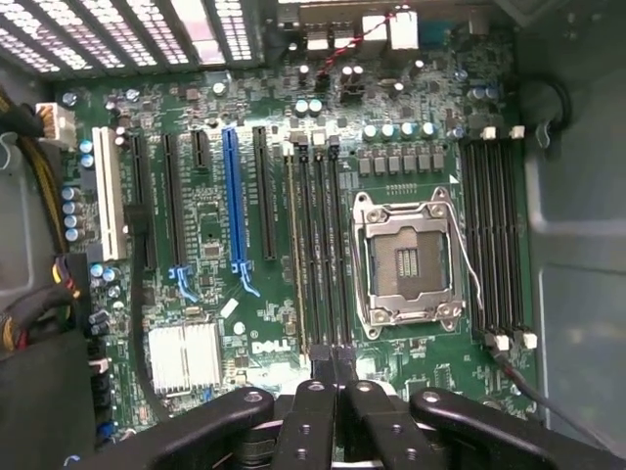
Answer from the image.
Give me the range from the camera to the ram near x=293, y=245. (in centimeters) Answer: roughly 26.7 cm
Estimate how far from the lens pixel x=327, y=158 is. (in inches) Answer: roughly 10.5 in
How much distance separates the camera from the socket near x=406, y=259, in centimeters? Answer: roughly 27.1 cm
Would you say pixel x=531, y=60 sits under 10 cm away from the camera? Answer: no
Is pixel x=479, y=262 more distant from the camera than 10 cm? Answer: yes
